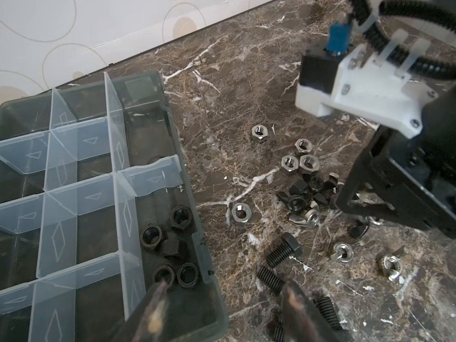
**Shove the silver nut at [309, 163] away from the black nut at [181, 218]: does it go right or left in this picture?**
right

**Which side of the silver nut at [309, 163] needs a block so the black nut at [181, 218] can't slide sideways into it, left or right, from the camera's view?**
left

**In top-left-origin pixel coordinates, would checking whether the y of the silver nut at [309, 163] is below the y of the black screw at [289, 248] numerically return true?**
yes

